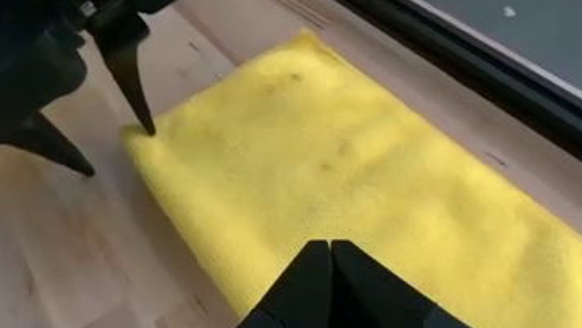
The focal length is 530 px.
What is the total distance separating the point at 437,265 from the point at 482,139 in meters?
0.087

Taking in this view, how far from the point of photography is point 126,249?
29.3 cm

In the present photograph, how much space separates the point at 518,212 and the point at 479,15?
161.8 cm

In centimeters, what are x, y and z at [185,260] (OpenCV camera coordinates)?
(-5.7, 5.3, 28.3)

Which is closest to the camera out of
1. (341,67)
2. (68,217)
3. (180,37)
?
(68,217)

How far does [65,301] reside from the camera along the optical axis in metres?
0.278

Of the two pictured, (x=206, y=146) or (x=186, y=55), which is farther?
(x=186, y=55)

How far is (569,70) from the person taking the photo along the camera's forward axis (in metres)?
1.529

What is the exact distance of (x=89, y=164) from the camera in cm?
33.4

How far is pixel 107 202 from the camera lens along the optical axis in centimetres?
31.5

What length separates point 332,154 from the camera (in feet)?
1.034

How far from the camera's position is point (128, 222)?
1.000ft

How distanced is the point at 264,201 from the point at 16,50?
147 millimetres

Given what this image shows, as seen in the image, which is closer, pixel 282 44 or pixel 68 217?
pixel 68 217

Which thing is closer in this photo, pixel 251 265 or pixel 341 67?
pixel 251 265

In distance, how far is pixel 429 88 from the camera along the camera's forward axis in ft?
1.110

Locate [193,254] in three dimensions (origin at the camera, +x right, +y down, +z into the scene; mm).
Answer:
(-53, 49, 286)

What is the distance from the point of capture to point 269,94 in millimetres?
353

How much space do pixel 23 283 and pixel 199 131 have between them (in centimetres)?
13.5

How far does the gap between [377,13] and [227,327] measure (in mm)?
246

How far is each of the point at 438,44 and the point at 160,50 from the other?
0.661 ft

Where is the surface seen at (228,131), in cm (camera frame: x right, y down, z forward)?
(-4.0, -2.0, 33.7)

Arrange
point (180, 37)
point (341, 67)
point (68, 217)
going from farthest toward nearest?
1. point (180, 37)
2. point (341, 67)
3. point (68, 217)
